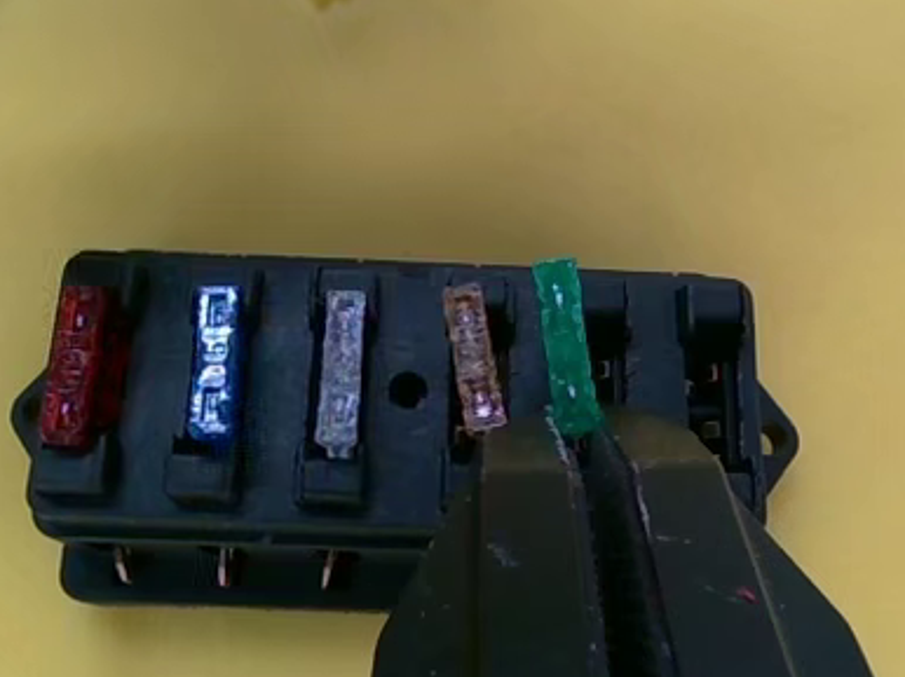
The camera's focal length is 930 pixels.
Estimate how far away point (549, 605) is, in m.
0.064
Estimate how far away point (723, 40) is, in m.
0.160
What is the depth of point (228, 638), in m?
0.129
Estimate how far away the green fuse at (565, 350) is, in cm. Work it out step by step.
Actual size: about 2.0 cm
Edge pixels: (552, 261), (579, 437)
Apparent size = sqrt((579 - 552)^2 + (437 - 261)^2) = 178 px
Depth = focal length * actual size / apparent size = 930 * 2.0 / 178 = 10.4 cm
